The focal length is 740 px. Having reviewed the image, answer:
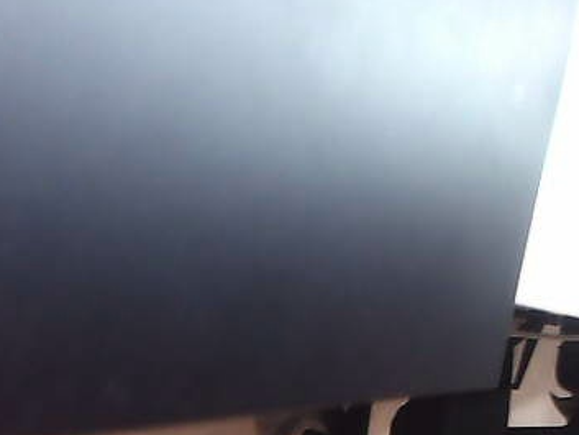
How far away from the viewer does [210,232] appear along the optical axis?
0.346 feet

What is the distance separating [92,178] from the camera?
0.288 ft

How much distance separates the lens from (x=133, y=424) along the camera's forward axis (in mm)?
97

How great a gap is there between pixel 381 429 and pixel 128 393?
175.3 cm

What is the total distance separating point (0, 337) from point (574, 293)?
46.7 cm

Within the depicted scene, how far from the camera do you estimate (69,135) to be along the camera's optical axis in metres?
0.085

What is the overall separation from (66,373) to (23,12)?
0.039 metres

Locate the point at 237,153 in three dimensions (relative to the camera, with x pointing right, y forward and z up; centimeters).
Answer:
(-0.7, 10.9, 0.9)

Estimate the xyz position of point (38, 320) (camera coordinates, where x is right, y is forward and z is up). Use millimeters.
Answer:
(-27, 84, -11)

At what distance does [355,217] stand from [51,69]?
70 millimetres

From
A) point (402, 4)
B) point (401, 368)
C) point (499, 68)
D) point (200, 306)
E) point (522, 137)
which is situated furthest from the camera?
point (522, 137)

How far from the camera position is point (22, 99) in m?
0.080

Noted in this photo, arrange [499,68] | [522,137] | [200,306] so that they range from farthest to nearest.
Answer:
[522,137], [499,68], [200,306]

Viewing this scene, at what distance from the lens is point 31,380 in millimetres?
83

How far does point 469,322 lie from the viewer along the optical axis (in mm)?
207

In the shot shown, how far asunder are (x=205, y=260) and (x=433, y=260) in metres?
0.085

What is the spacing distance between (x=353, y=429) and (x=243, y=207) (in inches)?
61.98

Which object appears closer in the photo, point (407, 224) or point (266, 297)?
point (266, 297)

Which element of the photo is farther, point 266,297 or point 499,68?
point 499,68

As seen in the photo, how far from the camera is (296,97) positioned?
11.9cm

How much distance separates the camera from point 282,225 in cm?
12.0

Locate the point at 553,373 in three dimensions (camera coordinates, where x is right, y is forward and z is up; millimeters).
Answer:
(1119, 3035, -661)

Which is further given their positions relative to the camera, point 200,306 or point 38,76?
point 200,306
